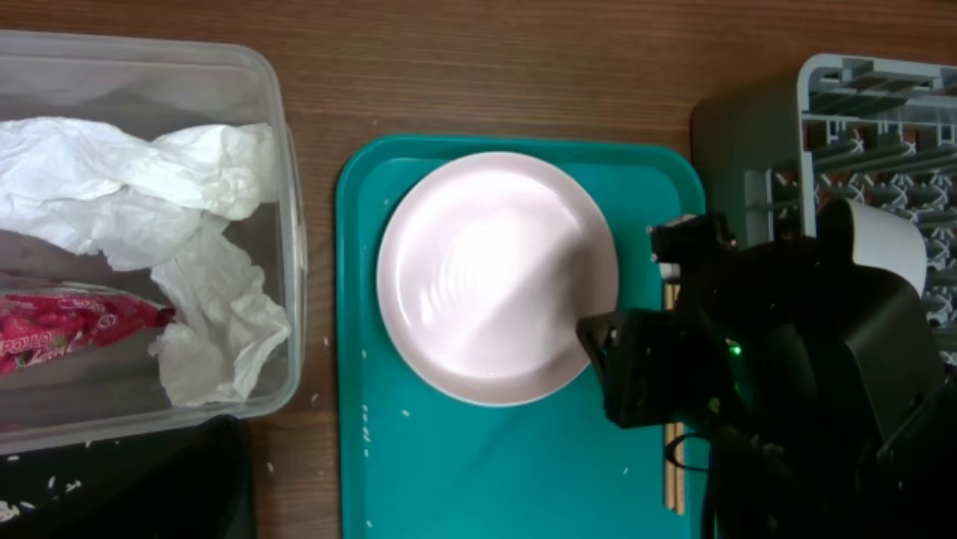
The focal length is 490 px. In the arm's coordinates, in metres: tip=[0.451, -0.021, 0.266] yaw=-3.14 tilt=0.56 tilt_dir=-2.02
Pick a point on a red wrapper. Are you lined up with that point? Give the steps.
Red wrapper: at (62, 319)
Going straight down, the gripper lands at: (379, 331)
Gap right in the picture ~ -0.163 m
Gap up in the picture ~ 0.013 m
Picture right, in the arm's axes = (cos(yaw), sin(yaw)) = (cos(-3.14), sin(-3.14)) = (-1.000, -0.002)
Picture up, in the arm's axes = (-sin(yaw), cos(yaw)) = (0.002, -1.000)
Move = gap right * picture right + gap up * picture up = -0.163 * (-1.000, -0.002) + 0.013 * (0.002, -1.000) = (0.163, -0.013) m
Target = tip + move = (0.451, -0.021) + (0.163, -0.013) = (0.614, -0.034) m
Distance to move = sqrt(0.163**2 + (-0.013)**2) = 0.164 m
Lined up (within 0.02 m)? 0.164 >= 0.02, so no
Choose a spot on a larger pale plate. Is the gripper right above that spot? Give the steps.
Larger pale plate: at (497, 270)
Going straight down, the gripper lands at: (379, 331)
Gap right in the picture ~ 0.088 m
Gap up in the picture ~ 0.047 m
Picture right, in the arm's axes = (cos(yaw), sin(yaw)) = (cos(-3.14), sin(-3.14)) = (-1.000, -0.002)
Picture up, in the arm's axes = (-sin(yaw), cos(yaw)) = (0.002, -1.000)
Move = gap right * picture right + gap up * picture up = 0.088 * (-1.000, -0.002) + 0.047 * (0.002, -1.000) = (-0.088, -0.047) m
Target = tip + move = (0.451, -0.021) + (-0.088, -0.047) = (0.363, -0.068) m
Distance to move = sqrt((-0.088)**2 + (-0.047)**2) = 0.100 m
Lined up (within 0.02 m)? 0.100 >= 0.02, so no
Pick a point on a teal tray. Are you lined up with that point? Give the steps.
Teal tray: at (530, 470)
Going straight down, the gripper lands at: (379, 331)
Gap right in the picture ~ 0.119 m
Gap up in the picture ~ -0.110 m
Picture right, in the arm's axes = (cos(yaw), sin(yaw)) = (cos(-3.14), sin(-3.14)) = (-1.000, -0.002)
Picture up, in the arm's axes = (-sin(yaw), cos(yaw)) = (0.002, -1.000)
Move = gap right * picture right + gap up * picture up = 0.119 * (-1.000, -0.002) + (-0.110) * (0.002, -1.000) = (-0.119, 0.110) m
Target = tip + move = (0.451, -0.021) + (-0.119, 0.110) = (0.332, 0.089) m
Distance to move = sqrt((-0.119)**2 + 0.110**2) = 0.162 m
Lined up (within 0.02 m)? 0.162 >= 0.02, so no
